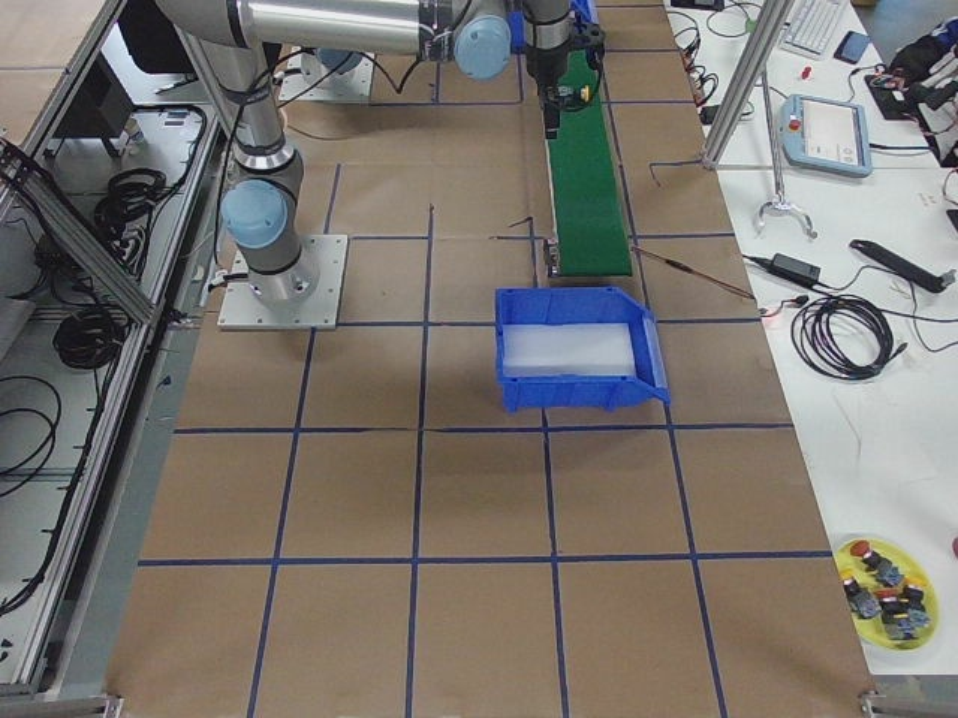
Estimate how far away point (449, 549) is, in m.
0.953
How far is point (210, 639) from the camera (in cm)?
88.9
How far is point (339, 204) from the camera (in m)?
1.351
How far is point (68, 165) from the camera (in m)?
2.361
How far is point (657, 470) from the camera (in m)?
1.017
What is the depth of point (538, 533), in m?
0.964
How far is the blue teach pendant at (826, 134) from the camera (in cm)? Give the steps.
Physical size ~ 24.0 cm
Edges: (781, 129), (870, 140)
Size in the image = sqrt((870 - 781)**2 + (140 - 129)**2) = 90 px
Focal length ~ 550 px
Distance = focal length * physical size / size in the image = 550 * 24.0 / 90 = 146.7 cm
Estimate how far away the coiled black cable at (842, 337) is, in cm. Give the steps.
Physical size ~ 21.1 cm
Edges: (792, 337), (892, 337)
Size in the image = 892 - 792 = 100 px
Distance = focal length * physical size / size in the image = 550 * 21.1 / 100 = 116.0 cm
